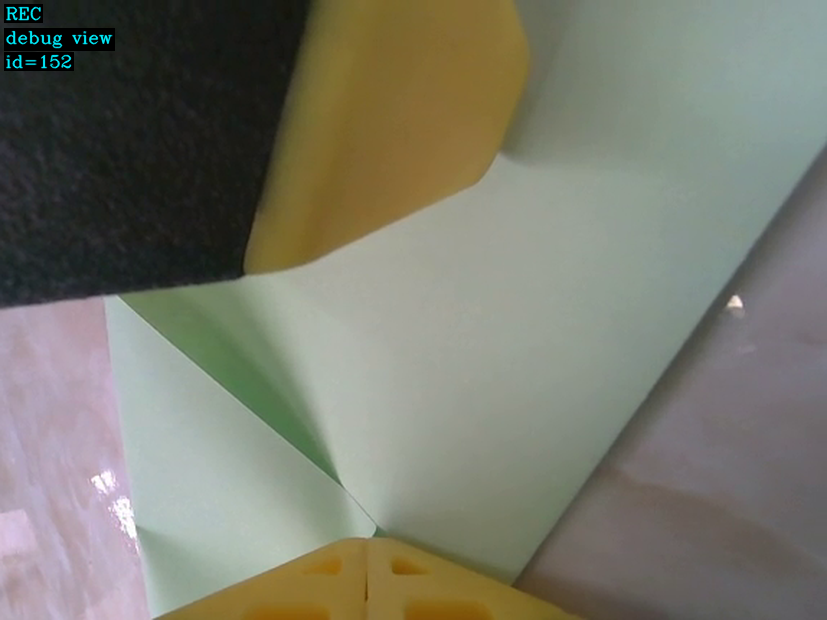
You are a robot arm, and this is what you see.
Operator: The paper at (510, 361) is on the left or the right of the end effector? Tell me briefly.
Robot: Measured against the claw, the paper at (510, 361) lies right.
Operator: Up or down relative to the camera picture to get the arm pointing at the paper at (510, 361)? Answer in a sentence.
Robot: As shown by the wrist cam, the gripper reaches the paper at (510, 361) in aim by moving up.
